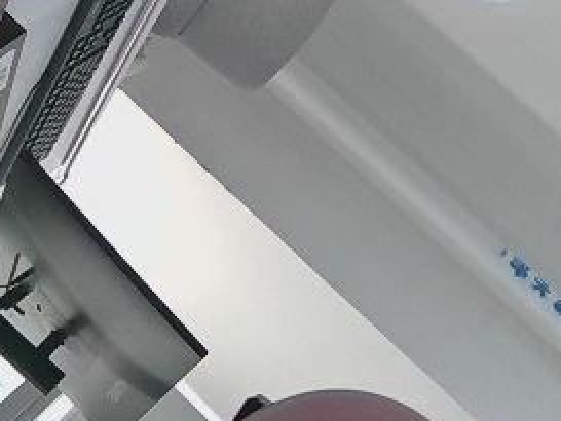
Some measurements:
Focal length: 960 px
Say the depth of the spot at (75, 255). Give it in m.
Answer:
1.11 meters
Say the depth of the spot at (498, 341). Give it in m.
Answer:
2.61 meters
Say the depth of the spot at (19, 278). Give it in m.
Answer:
1.26 meters
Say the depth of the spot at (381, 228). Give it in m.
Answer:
2.63 meters
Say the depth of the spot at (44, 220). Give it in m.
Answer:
1.11 meters
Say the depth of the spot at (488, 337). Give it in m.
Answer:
2.60 meters
